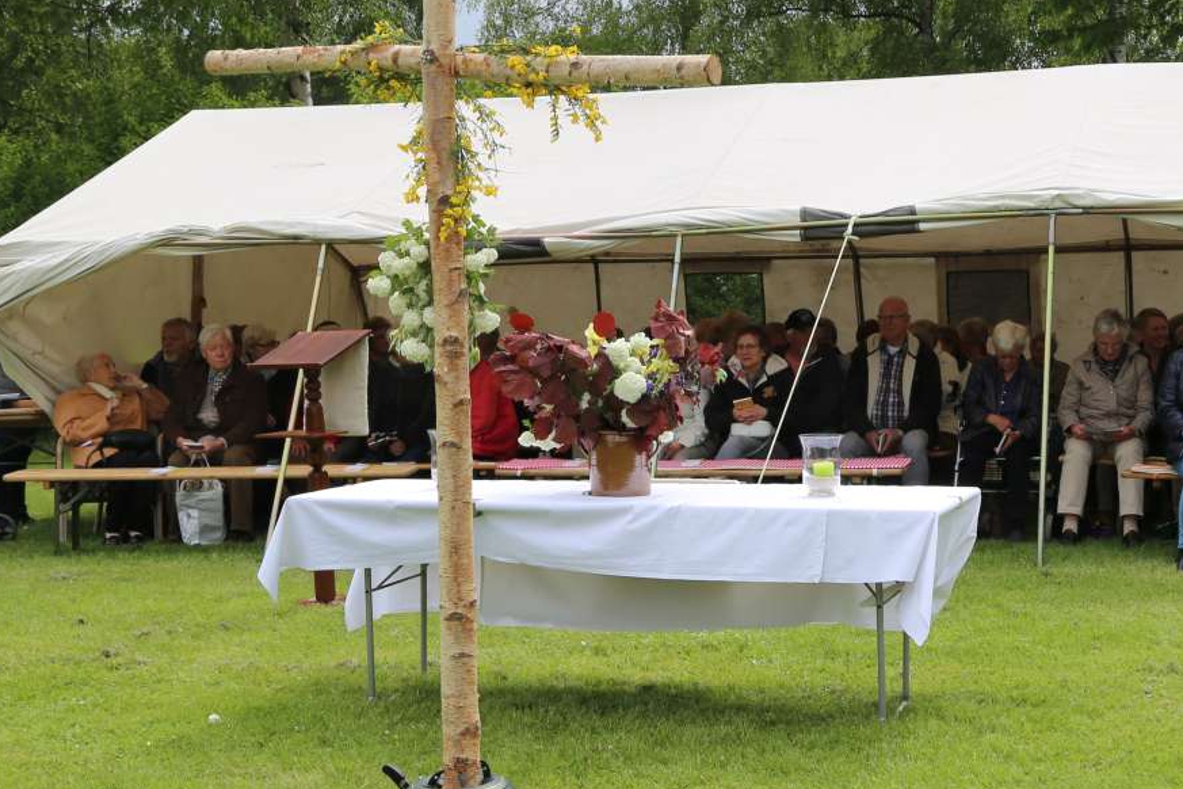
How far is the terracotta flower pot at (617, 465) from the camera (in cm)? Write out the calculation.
Edge pixels: (621, 434), (621, 497)
True span ≈ 19.6 cm
Apparent span = 497 − 434 = 63 px
Focal length ≈ 1980 px
Distance from the camera = focal length × true span ÷ apparent span = 1980 × 19.6 ÷ 63 = 616.0 cm
